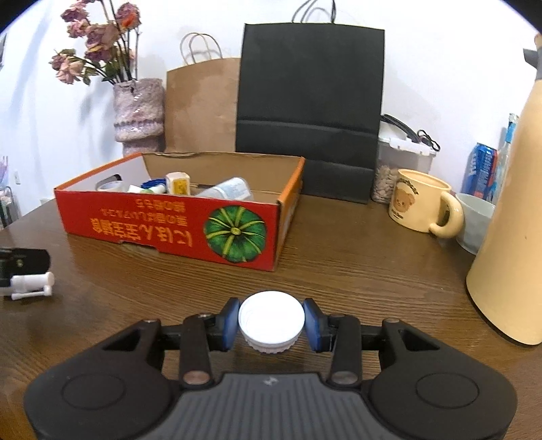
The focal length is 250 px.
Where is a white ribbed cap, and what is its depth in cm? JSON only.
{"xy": [271, 320], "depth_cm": 12.5}
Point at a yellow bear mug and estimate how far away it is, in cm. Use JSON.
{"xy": [422, 206], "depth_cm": 32.6}
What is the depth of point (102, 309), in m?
0.180
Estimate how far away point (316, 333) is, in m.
0.099
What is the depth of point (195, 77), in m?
0.444
